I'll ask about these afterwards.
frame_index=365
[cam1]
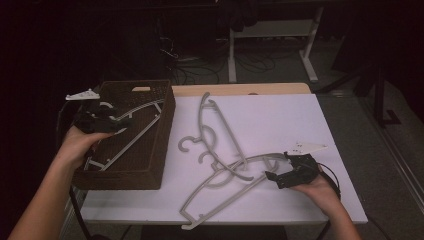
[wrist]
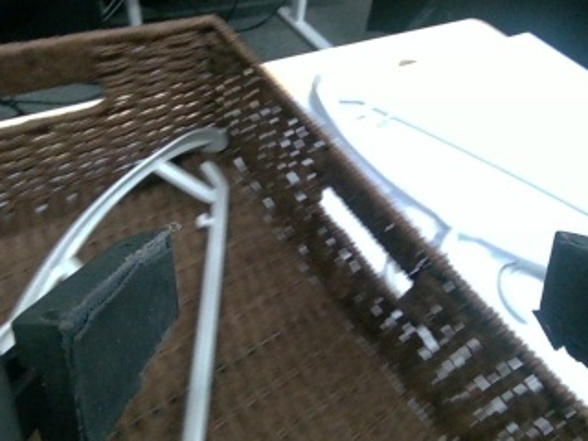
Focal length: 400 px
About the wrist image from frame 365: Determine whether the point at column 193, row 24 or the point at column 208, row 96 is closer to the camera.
point at column 193, row 24
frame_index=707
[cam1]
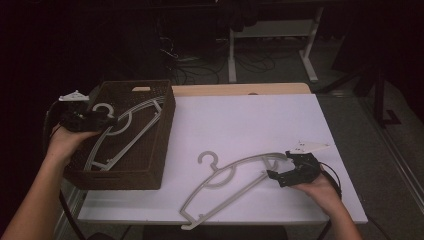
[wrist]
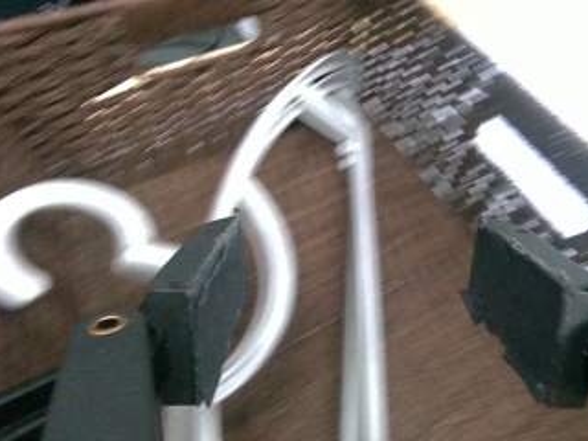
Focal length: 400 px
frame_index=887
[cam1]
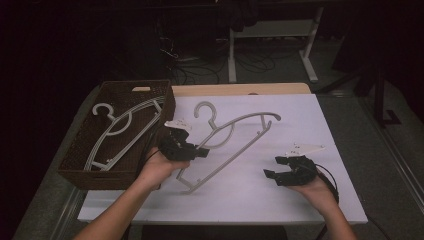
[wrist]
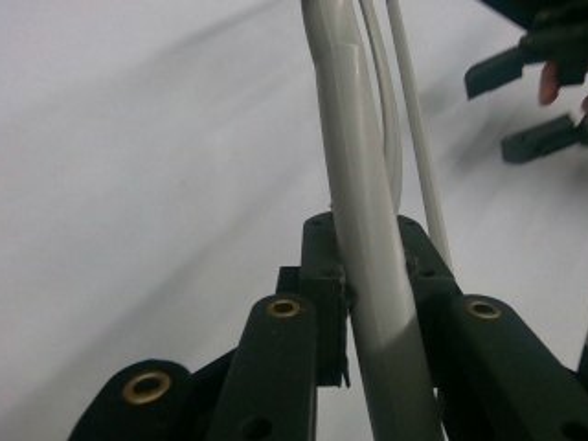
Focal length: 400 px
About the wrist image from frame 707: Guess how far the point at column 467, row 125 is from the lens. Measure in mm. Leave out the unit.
244
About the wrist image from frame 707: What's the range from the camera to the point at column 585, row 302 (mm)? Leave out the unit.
65
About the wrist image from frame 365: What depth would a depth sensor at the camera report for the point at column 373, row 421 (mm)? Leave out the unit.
242
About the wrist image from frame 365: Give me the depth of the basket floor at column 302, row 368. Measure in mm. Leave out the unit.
259
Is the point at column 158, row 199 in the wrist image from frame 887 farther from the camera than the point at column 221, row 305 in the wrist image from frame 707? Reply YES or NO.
YES
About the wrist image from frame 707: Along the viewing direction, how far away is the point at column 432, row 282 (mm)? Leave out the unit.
260
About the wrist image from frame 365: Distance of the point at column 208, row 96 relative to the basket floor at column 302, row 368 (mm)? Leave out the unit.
224
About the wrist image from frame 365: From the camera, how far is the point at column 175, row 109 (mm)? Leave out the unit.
324
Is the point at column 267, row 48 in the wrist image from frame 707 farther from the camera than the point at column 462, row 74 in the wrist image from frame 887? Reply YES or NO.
NO
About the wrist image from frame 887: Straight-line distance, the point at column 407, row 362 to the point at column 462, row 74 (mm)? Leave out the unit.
351
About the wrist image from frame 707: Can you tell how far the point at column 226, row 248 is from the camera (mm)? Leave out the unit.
89
